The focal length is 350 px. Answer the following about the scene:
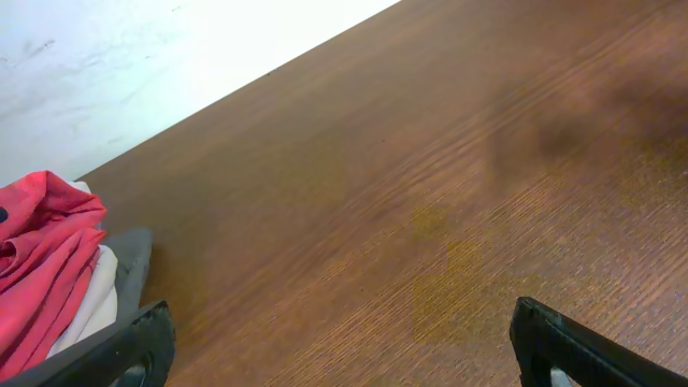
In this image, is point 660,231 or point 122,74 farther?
point 122,74

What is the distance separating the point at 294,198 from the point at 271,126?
0.160 m

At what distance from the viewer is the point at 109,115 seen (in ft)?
1.711

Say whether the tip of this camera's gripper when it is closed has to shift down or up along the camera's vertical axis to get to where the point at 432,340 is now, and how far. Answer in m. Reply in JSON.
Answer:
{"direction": "down", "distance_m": 0.060}

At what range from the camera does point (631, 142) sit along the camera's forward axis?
28.8 centimetres

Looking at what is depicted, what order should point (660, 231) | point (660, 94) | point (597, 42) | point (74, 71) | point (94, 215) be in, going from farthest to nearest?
point (74, 71)
point (597, 42)
point (660, 94)
point (94, 215)
point (660, 231)

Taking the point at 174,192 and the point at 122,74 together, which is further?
the point at 122,74

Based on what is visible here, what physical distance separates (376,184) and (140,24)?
422 mm

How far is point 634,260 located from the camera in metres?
0.222

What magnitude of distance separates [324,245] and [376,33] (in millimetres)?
444

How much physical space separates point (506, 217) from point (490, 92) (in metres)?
0.181

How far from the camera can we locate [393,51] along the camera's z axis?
53.5 centimetres

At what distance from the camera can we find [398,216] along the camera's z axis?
0.302 metres

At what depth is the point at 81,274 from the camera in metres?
0.247

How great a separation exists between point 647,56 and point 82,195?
549 mm

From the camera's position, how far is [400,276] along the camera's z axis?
260mm

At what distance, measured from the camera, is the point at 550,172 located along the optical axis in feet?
0.949

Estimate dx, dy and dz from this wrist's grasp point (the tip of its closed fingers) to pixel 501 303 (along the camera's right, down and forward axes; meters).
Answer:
(0.103, 0.038, 0.131)

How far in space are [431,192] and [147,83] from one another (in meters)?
0.468

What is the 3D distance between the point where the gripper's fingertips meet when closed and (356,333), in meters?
0.157

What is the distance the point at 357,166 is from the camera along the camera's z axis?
0.365m

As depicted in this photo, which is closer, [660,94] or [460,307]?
[460,307]

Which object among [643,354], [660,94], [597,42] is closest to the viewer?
[643,354]

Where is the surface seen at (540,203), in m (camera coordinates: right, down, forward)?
(0.152, 0.007, 0.271)

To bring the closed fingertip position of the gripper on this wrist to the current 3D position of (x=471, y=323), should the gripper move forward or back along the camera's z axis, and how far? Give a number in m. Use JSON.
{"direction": "forward", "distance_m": 0.128}

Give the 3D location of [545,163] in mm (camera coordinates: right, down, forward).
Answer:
(171, -26, 297)

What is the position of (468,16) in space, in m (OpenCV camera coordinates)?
(0.193, -0.280, 0.547)
